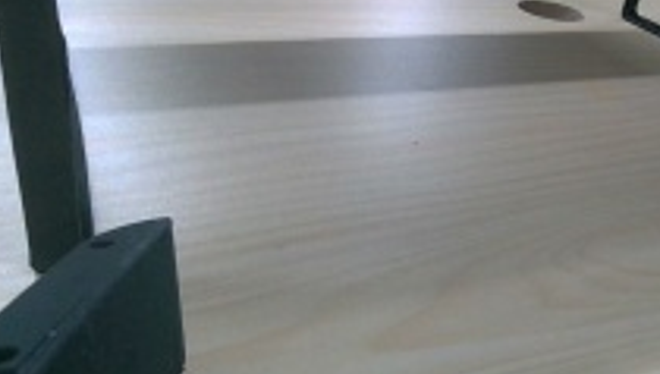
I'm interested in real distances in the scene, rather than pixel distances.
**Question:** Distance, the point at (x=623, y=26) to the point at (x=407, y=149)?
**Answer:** 34.1 cm

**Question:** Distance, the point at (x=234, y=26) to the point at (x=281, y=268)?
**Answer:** 25.6 cm

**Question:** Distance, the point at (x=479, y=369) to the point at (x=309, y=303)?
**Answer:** 5.9 cm

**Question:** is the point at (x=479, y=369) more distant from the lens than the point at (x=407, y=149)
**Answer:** no

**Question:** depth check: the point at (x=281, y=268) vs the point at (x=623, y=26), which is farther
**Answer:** the point at (x=623, y=26)

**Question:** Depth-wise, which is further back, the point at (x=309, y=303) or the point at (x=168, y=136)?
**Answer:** the point at (x=168, y=136)

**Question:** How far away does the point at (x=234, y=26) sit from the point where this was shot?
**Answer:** 45.6 cm

